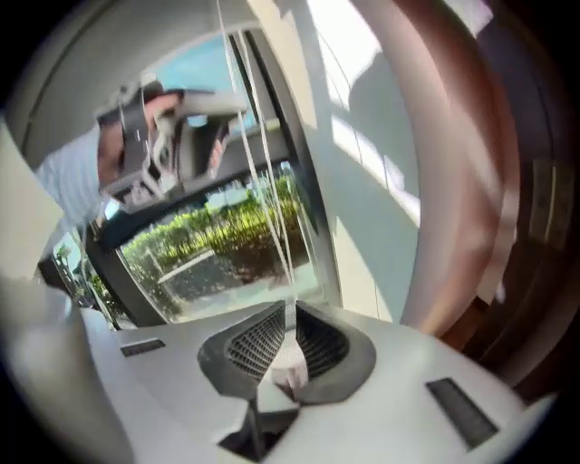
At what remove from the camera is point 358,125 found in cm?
12.1

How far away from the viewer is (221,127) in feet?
0.452

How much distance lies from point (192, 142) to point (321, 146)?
0.681ft

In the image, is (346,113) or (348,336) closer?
(348,336)

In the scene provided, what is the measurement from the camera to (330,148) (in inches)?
7.90

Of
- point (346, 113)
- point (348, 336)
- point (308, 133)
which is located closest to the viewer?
point (348, 336)

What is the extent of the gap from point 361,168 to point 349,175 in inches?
1.25

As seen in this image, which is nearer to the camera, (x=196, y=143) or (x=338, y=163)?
(x=196, y=143)

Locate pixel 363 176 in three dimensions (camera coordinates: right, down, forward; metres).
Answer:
(0.092, -0.070, 0.152)

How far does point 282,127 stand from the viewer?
0.936ft

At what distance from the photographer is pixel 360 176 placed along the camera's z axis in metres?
0.159

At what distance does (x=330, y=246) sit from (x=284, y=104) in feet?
1.211

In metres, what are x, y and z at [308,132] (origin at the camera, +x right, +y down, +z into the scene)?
(0.039, -0.210, 0.250)

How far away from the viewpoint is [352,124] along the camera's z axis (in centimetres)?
12.8

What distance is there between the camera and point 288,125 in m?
0.259

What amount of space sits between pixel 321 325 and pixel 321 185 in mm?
288

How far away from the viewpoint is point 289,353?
0.426 metres
